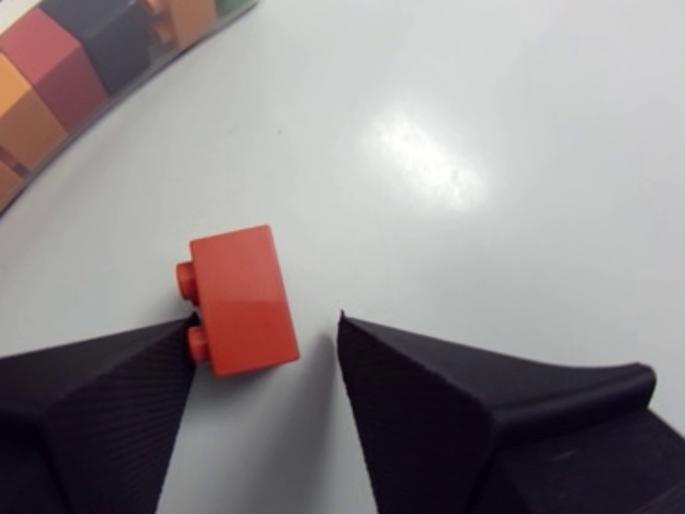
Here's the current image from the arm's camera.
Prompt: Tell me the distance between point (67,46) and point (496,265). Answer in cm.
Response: My estimate is 15.0 cm.

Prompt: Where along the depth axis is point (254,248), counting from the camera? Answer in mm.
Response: It's roughly 91 mm from the lens.

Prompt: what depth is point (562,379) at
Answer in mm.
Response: The camera is 48 mm from point (562,379).

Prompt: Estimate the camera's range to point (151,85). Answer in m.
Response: Close to 0.127 m.

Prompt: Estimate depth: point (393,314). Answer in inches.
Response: Point (393,314) sits about 5.0 in away.

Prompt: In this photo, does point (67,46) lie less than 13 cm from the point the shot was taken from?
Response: Yes

